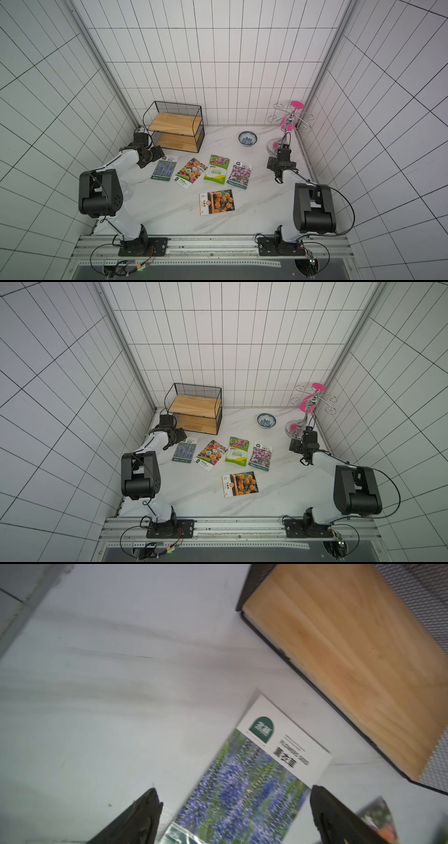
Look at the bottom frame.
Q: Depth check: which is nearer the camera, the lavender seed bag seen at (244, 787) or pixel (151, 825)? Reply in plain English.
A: Pixel (151, 825), by the look of it.
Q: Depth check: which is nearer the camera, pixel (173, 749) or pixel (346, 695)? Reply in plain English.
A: Pixel (173, 749), by the look of it.
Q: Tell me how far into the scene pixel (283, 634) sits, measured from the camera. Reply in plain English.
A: Looks like 0.172 metres.
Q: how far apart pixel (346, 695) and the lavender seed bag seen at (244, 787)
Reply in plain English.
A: Somewhere around 0.155 metres.
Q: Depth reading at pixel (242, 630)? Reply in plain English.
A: It's roughly 0.171 metres from the lens.
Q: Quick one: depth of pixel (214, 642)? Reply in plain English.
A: The camera is 0.166 metres from pixel (214, 642).
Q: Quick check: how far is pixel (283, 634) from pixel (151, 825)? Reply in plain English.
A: About 0.189 metres apart.
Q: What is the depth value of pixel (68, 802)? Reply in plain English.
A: 0.137 metres.
